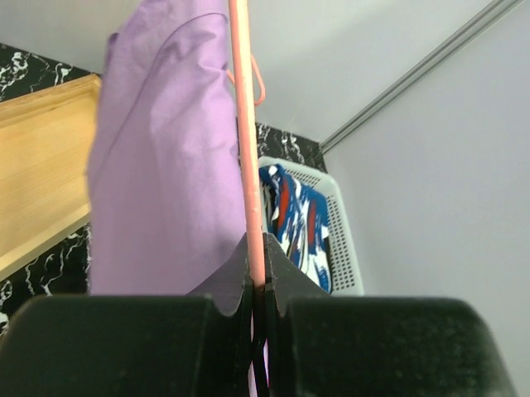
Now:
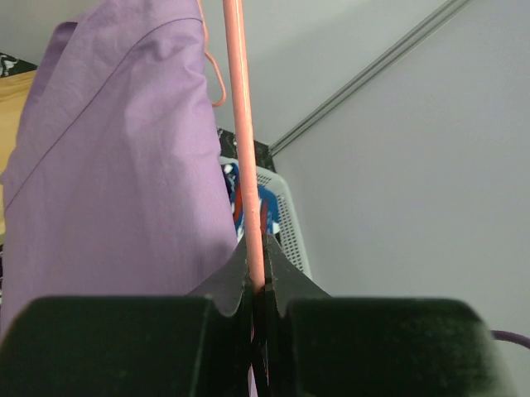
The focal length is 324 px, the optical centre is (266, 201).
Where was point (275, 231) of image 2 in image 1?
[324, 235]
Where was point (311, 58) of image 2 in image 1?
[366, 47]
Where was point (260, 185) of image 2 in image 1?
[308, 186]
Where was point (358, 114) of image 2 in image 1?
[420, 107]
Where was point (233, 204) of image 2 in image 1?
[277, 208]
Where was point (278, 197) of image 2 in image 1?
[328, 198]
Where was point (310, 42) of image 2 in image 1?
[364, 30]
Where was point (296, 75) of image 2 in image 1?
[349, 67]
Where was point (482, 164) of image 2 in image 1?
out of view
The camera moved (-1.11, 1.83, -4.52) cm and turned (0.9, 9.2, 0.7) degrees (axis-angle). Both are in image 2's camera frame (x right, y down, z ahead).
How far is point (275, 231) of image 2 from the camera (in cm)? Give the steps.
Same point in image 1: (324, 235)
Lens distortion: small
Without the rotation = (324, 235) rotated by (-0.9, -9.2, -0.7) degrees = (272, 239)
Parallax in y = 239 - 231 = 8 px, too small to triangulate
Depth by eye ≈ 88.9 cm
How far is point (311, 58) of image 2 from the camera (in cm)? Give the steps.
Same point in image 1: (366, 47)
Lens distortion: small
Without the rotation = (366, 47) rotated by (-0.9, -9.2, -0.7) degrees = (309, 58)
Parallax in x = 309 - 311 = -2 px, too small to triangulate
Depth by eye ≈ 85.9 cm
